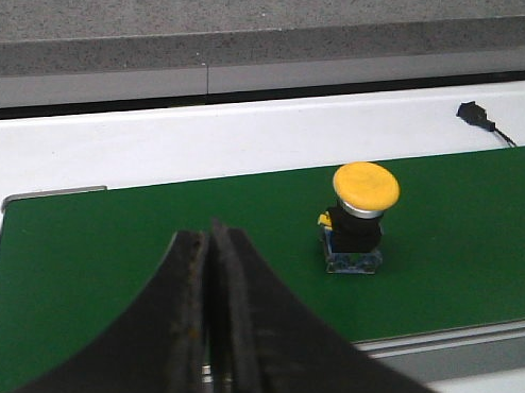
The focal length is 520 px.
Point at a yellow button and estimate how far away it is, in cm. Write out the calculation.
Position in the image: (365, 184)
Edges: (333, 180), (399, 191)
Apparent size = √((399 - 333)² + (191 - 180)²) = 67 px
Physical size ≈ 3.8 cm
Distance from the camera = focal length × physical size / apparent size = 520 × 3.8 / 67 = 29.5 cm
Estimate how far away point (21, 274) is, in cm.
35.3
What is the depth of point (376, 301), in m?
0.34
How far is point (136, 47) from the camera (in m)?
0.54
